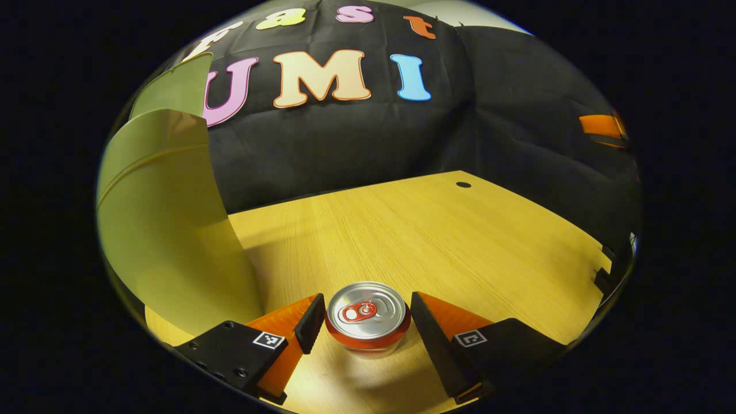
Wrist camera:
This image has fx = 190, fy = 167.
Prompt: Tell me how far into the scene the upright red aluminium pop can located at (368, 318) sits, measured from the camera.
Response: Roughly 10.7 centimeters

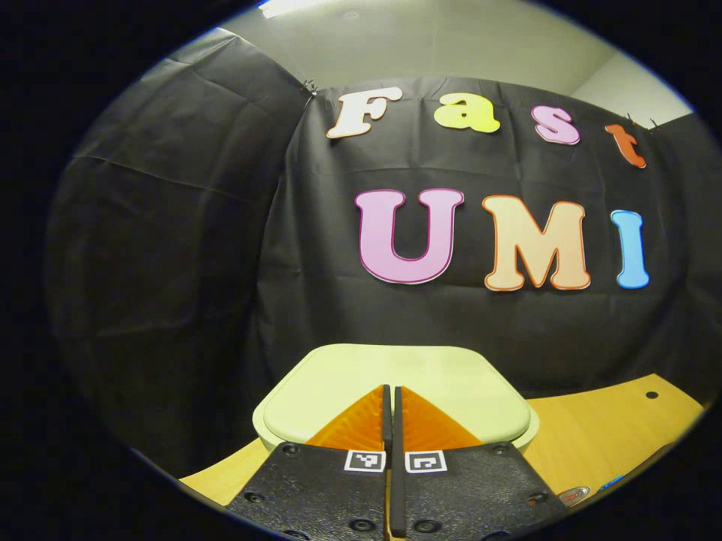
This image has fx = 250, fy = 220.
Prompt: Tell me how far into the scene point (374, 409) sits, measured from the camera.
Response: Roughly 11.4 centimeters

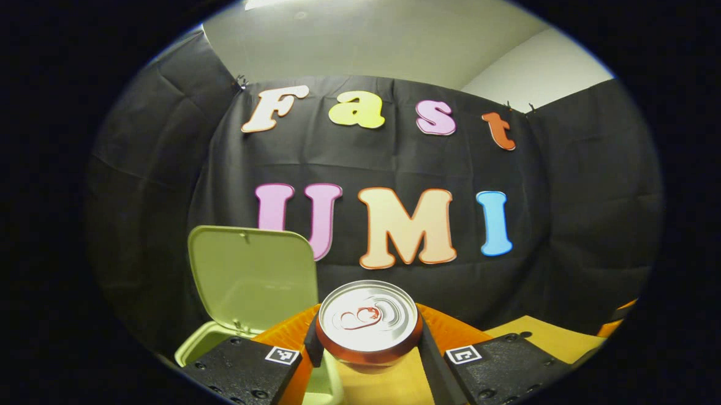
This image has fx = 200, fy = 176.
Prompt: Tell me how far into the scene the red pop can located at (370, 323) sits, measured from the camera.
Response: Roughly 9.4 centimeters

